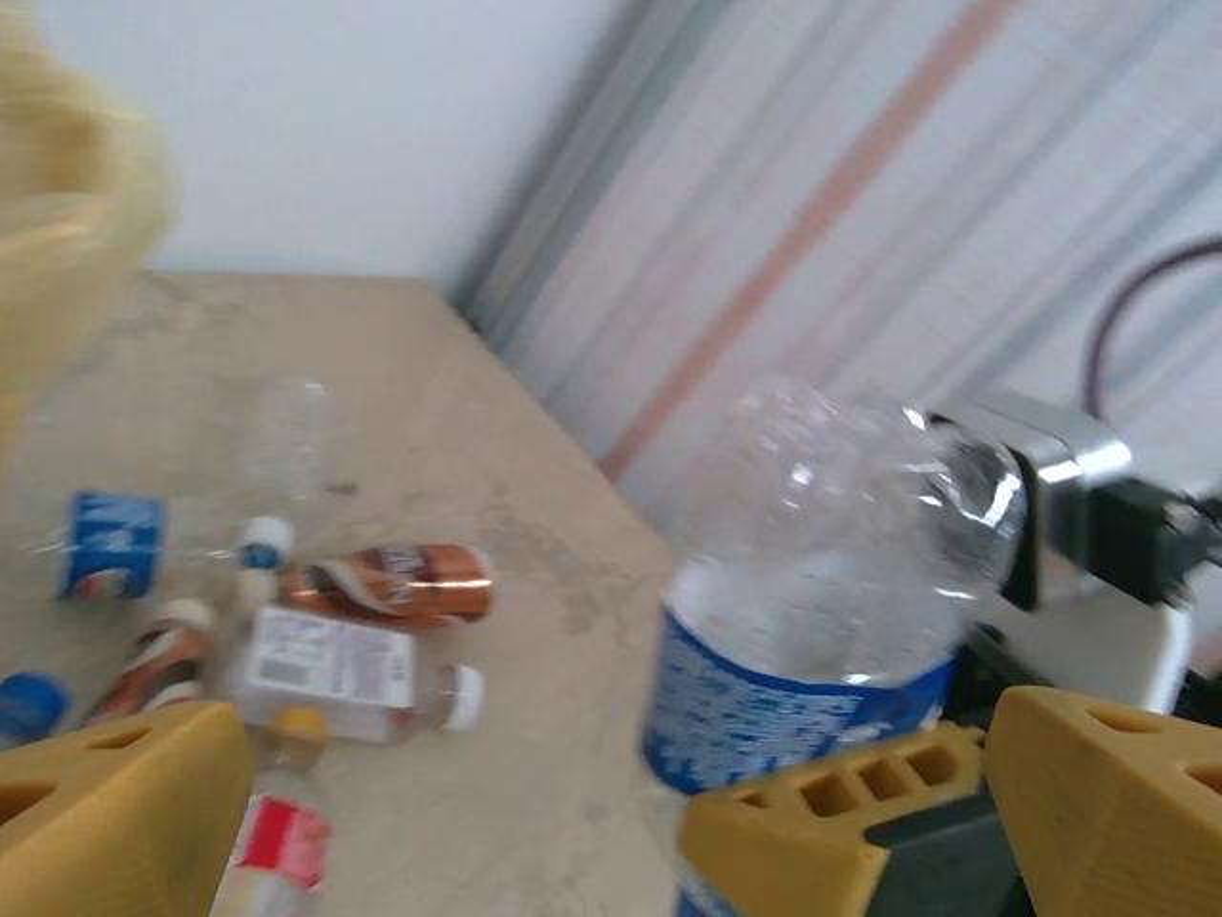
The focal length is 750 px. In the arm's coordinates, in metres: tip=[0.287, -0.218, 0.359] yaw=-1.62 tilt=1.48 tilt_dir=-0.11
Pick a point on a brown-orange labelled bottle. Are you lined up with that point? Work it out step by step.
Brown-orange labelled bottle: at (392, 579)
Where the gripper would land if lowered vertically: below the picture
Offset right in the picture ≈ 0.018 m
Offset up in the picture ≈ 0.303 m
Picture right, in the arm's axes = (cos(yaw), sin(yaw)) = (cos(-1.62), sin(-1.62)) = (-0.049, -0.999)
Picture up, in the arm's axes = (-sin(yaw), cos(yaw)) = (0.999, -0.049)
Move = offset right × picture right + offset up × picture up = 0.018 × (-0.049, -0.999) + 0.303 × (0.999, -0.049) = (0.302, -0.033) m
New position = tip + move = (0.287, -0.218) + (0.302, -0.033) = (0.589, -0.251) m
Distance to move = √(0.302² + (-0.033)²) = 0.304 m
Lined up (within 0.02 m)? 0.304 ≥ 0.02, so no
